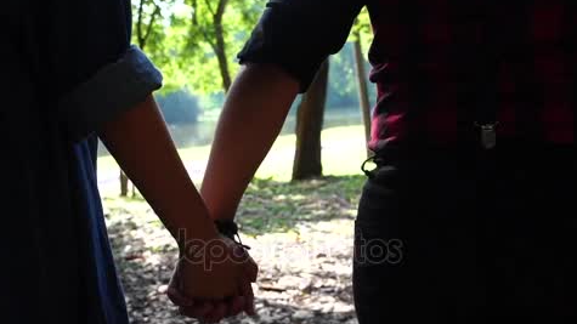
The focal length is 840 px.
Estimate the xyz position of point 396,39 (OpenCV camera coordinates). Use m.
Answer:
(0.19, -0.21, 1.44)

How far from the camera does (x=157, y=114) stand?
1405 mm

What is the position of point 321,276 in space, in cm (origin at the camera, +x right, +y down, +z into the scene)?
(26, 90, 662)

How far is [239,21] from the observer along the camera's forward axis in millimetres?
18177

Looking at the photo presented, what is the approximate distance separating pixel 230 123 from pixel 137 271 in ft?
18.9

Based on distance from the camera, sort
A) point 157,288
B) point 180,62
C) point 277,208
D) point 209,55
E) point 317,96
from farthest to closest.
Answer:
point 209,55 → point 180,62 → point 317,96 → point 277,208 → point 157,288

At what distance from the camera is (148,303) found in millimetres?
5986

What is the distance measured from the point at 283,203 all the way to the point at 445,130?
1014 cm

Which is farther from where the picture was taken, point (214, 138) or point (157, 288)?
point (157, 288)

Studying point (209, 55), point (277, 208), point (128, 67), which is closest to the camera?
point (128, 67)

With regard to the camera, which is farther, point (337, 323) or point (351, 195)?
point (351, 195)

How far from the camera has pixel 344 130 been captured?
3183 cm

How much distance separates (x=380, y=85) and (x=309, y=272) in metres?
5.37

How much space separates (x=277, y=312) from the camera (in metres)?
5.53

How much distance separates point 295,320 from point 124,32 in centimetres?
418

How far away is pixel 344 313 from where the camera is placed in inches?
214

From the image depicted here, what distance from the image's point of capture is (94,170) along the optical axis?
1.48 meters

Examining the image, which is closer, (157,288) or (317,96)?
(157,288)

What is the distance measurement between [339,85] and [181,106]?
12.8 meters

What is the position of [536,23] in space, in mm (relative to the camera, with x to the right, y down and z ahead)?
(402, -225, 1365)

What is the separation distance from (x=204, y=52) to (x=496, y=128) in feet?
61.5

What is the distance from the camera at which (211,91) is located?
2140 cm

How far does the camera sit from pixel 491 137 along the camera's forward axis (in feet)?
4.43
